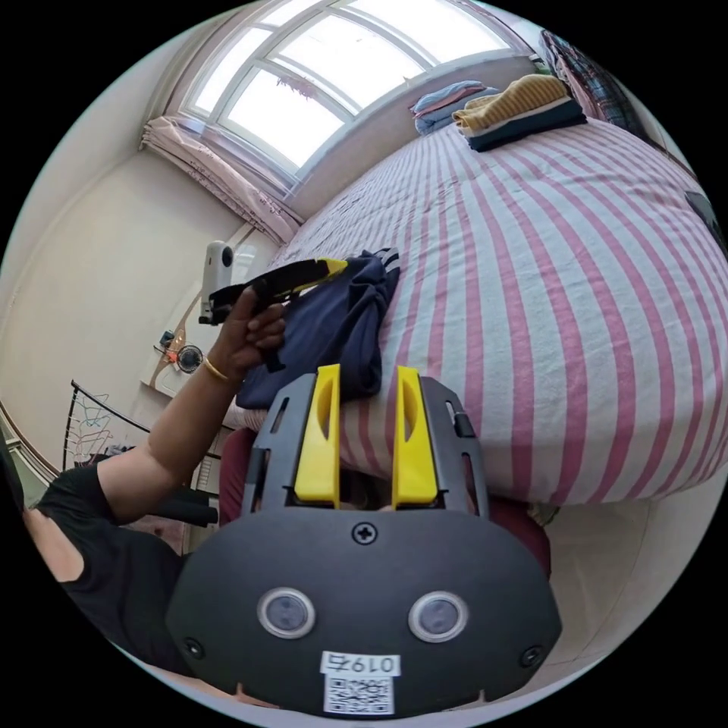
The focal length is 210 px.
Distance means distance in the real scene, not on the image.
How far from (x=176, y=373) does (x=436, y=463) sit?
217.5 centimetres

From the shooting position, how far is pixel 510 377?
0.467ft

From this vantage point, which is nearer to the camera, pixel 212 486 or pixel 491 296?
pixel 491 296

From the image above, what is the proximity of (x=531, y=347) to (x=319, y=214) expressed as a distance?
2.314 m

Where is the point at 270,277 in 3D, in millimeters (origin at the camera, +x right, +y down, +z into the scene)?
(-113, -107, 221)

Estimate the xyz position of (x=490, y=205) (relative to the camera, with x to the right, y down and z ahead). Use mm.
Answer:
(195, -257, 241)

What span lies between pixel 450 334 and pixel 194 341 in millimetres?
2175

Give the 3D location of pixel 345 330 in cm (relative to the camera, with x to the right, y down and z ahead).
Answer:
(-2.7, -5.0, 26.7)

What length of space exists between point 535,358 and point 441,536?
0.150 meters

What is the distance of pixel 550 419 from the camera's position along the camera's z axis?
113 millimetres

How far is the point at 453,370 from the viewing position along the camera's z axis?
0.183 m

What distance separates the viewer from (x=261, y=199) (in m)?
1.778

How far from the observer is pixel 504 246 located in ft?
0.635

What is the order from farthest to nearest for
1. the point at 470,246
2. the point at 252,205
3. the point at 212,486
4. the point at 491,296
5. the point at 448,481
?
the point at 252,205
the point at 212,486
the point at 470,246
the point at 491,296
the point at 448,481

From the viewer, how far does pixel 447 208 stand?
322 millimetres

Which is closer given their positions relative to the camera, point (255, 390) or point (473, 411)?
point (473, 411)

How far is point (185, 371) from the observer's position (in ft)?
3.737

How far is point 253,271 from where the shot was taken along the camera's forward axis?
6.824 feet

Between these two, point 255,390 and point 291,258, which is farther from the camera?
point 291,258

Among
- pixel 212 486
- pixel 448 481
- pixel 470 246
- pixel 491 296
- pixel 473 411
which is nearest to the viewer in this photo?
pixel 448 481

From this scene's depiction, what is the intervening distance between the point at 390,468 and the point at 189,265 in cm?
263.5

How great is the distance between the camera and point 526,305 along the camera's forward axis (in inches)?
5.92

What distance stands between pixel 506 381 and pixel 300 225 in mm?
2907
